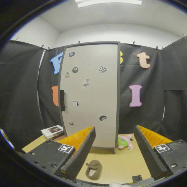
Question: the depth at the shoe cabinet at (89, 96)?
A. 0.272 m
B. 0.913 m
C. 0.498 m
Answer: C

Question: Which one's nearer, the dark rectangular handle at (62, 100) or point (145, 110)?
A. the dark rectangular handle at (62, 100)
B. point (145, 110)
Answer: A

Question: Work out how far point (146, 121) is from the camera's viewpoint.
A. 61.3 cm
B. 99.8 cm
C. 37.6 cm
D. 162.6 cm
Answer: B

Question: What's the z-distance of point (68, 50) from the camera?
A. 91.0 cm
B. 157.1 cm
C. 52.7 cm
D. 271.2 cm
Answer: C

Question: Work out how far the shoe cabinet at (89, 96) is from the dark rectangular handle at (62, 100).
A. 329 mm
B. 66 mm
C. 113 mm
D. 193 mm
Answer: D

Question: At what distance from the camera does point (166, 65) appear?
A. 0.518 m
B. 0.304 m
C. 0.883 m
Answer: C

